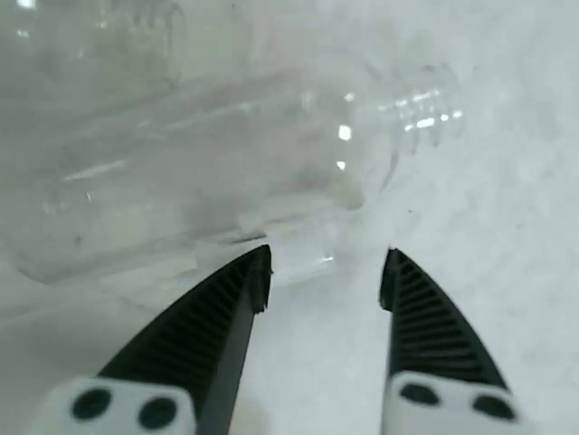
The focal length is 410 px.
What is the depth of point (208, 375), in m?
0.085
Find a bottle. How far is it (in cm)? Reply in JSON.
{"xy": [195, 169], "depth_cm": 13.4}
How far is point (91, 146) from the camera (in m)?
0.131
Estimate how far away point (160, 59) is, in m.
0.120
